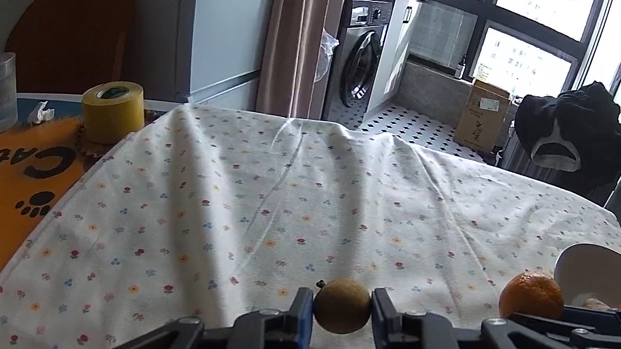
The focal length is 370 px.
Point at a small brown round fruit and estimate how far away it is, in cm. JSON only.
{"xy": [341, 308], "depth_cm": 13.6}
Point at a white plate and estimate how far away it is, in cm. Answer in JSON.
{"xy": [588, 271], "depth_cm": 31.5}
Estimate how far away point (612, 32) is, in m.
1.665
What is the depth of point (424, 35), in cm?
258.1
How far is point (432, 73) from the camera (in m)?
2.563
